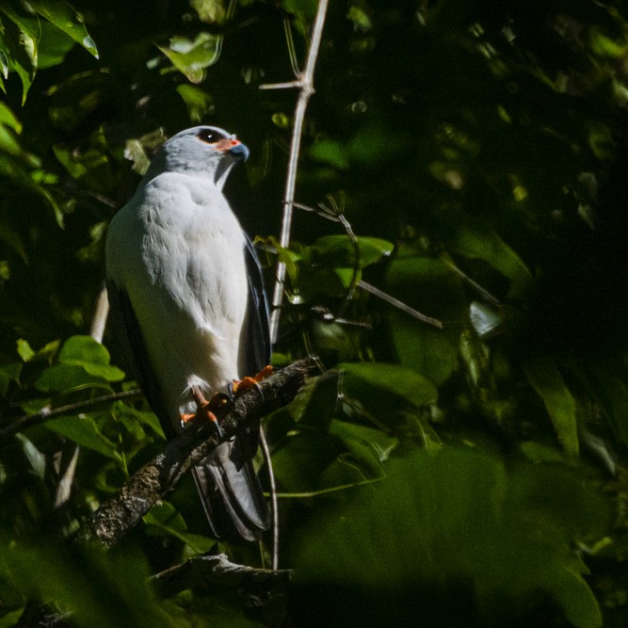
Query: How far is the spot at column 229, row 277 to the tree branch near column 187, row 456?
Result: 0.38 m.
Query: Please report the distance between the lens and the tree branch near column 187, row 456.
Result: 1.20 m.
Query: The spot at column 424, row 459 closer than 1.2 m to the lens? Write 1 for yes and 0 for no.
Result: 1
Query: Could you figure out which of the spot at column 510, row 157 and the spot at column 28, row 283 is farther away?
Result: The spot at column 28, row 283.
